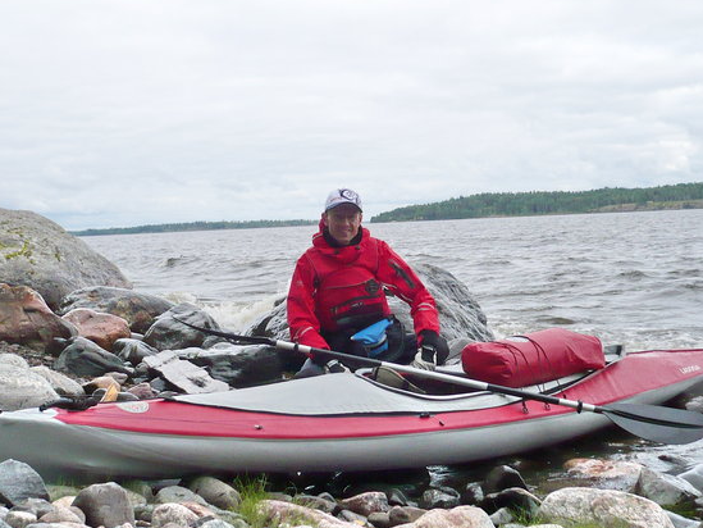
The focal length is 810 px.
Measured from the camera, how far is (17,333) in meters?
9.48

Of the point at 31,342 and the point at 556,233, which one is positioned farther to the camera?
the point at 556,233

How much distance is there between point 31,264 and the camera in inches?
499

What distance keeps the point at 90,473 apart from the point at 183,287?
1784 cm

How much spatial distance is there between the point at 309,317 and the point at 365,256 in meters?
0.79

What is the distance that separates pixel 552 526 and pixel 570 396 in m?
2.79

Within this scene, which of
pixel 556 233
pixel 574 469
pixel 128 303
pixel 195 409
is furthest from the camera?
pixel 556 233

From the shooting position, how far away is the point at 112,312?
38.2ft

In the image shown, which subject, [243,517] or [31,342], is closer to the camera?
[243,517]

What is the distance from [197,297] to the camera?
18754mm

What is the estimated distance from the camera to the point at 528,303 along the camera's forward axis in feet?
54.7

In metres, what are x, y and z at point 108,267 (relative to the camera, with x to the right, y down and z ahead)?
(-4.42, 0.06, 14.71)

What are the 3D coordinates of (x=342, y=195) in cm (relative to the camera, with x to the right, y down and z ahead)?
(-8, -59, 697)

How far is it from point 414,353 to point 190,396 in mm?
2718

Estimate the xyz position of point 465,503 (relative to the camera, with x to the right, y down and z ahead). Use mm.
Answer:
(745, 1562, 5351)

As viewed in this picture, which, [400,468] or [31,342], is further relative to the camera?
[31,342]

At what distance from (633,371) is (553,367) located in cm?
113

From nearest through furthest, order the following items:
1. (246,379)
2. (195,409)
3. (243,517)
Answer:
(243,517) → (195,409) → (246,379)

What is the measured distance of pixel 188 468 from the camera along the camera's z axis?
5069 millimetres

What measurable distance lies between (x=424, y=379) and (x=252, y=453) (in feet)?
6.53

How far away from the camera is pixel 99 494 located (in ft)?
13.3

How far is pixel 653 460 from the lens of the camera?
21.2 feet

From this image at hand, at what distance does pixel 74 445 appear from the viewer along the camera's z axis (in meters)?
4.74
